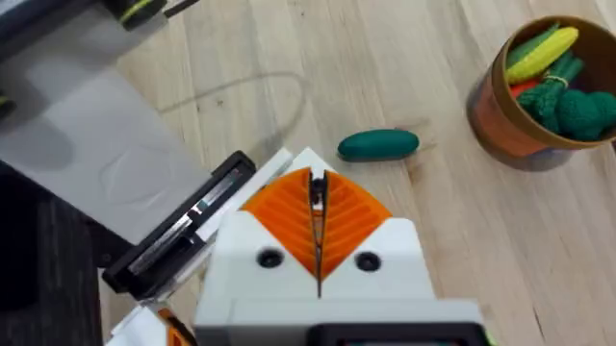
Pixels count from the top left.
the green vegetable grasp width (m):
0.036
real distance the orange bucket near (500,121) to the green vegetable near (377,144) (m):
0.128
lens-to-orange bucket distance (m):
0.370
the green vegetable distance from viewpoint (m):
0.394
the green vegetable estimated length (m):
0.092
